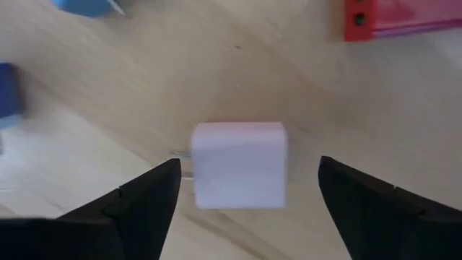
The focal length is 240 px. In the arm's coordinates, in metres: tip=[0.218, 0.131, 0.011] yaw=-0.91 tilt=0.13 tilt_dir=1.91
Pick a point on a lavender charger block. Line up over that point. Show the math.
Lavender charger block: at (238, 165)
Going straight down, the gripper lands at: (253, 168)
Error right in the picture ≈ -0.006 m
Error up in the picture ≈ 0.004 m
Picture right, in the arm's axes = (cos(yaw), sin(yaw)) = (cos(-0.91), sin(-0.91)) = (0.614, -0.790)
Picture up, in the arm's axes = (-sin(yaw), cos(yaw)) = (0.790, 0.614)
Move = error right × picture right + error up × picture up = -0.006 × (0.614, -0.790) + 0.004 × (0.790, 0.614) = (-0.001, 0.007) m
Goal = tip + move = (0.218, 0.131) + (-0.001, 0.007) = (0.217, 0.138) m
Length of the move = √((-0.001)² + 0.007²) = 0.007 m
Lined up before the move (within 0.02 m)? 0.007 < 0.02, so yes
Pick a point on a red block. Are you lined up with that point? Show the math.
Red block: at (401, 18)
Going straight down, the gripper lands at: (253, 168)
Error right in the picture ≈ 0.054 m
Error up in the picture ≈ 0.064 m
Picture right, in the arm's axes = (cos(yaw), sin(yaw)) = (cos(-0.91), sin(-0.91)) = (0.614, -0.790)
Picture up, in the arm's axes = (-sin(yaw), cos(yaw)) = (0.790, 0.614)
Move = error right × picture right + error up × picture up = 0.054 × (0.614, -0.790) + 0.064 × (0.790, 0.614) = (0.084, -0.003) m
Goal = tip + move = (0.218, 0.131) + (0.084, -0.003) = (0.302, 0.128) m
Length of the move = √(0.084² + (-0.003)²) = 0.084 m
Lined up (within 0.02 m)? 0.084 ≥ 0.02, so no
